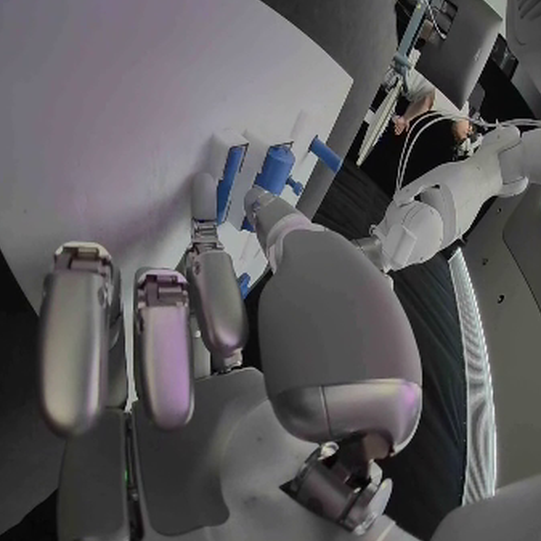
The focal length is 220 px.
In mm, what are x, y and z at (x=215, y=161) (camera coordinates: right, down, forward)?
(-31, -51, 115)

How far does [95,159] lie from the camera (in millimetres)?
59

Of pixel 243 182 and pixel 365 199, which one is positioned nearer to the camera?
pixel 243 182

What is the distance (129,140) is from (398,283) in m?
1.884

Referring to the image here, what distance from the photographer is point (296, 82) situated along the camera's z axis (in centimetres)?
14.4

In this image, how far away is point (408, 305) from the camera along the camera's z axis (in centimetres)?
151.7

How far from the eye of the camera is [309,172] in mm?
338

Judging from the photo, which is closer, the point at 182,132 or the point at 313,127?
the point at 182,132

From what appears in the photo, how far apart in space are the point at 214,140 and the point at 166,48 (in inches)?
2.13

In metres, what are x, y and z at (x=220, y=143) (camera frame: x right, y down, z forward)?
(-0.027, -0.057, 0.110)

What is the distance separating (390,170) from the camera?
2.218m

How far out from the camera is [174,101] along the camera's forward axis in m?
0.074

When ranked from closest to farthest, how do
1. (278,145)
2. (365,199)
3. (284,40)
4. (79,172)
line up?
(79,172) < (284,40) < (278,145) < (365,199)

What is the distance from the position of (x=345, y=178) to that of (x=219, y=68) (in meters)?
2.212

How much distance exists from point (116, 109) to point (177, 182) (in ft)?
0.170

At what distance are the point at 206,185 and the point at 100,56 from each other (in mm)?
78

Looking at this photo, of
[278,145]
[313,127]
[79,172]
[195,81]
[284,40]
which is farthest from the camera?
[313,127]

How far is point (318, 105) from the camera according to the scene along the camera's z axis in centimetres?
20.4

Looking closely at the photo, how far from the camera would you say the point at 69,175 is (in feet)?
0.171

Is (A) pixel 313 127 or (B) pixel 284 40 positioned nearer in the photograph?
(B) pixel 284 40

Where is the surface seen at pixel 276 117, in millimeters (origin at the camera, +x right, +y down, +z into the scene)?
(7, -95, 152)

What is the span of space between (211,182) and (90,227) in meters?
0.068

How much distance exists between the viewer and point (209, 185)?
11.5 centimetres
